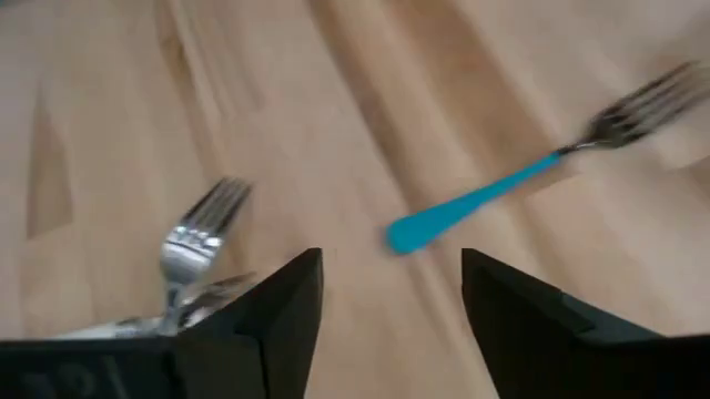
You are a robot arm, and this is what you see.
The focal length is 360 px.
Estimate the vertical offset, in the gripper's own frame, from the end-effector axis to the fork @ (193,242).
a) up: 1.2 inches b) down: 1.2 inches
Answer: b) down: 1.2 inches
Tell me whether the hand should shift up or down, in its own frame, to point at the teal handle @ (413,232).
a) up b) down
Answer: b) down
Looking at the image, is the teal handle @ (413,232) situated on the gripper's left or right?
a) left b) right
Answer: b) right
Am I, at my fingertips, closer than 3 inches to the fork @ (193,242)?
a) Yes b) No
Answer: b) No
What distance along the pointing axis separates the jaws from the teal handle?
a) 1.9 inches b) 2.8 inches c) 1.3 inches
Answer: b) 2.8 inches
